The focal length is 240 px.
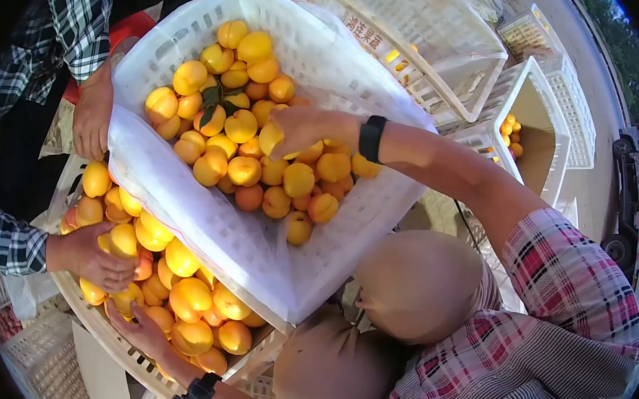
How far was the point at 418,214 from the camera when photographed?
2.231 ft

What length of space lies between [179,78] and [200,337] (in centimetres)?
47.6

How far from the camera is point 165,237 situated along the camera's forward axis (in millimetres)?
303

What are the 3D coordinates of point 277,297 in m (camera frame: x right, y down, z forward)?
(-0.057, 0.132, 0.293)

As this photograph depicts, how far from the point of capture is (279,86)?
49.1 centimetres

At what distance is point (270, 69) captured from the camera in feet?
1.504

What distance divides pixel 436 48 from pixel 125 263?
0.924 meters

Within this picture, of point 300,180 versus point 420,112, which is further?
point 300,180

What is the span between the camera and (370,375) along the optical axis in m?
0.189

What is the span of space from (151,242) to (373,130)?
35.5cm

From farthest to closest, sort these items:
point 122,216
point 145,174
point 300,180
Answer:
point 300,180 > point 122,216 > point 145,174

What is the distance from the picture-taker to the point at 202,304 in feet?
1.036

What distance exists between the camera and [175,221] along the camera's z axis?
26.1cm

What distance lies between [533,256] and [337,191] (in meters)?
0.451

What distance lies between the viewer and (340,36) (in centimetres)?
28.9

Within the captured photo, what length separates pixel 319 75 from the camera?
0.416 m

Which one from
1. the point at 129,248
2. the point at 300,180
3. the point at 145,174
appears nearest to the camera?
the point at 145,174

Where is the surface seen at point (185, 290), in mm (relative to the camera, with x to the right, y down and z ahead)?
(-210, 139, 305)

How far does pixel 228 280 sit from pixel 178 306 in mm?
122

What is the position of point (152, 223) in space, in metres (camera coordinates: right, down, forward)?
(-0.253, 0.032, 0.289)

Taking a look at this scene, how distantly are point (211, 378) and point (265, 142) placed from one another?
40.4 cm

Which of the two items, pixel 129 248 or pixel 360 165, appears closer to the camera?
pixel 129 248

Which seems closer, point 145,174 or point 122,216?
point 145,174
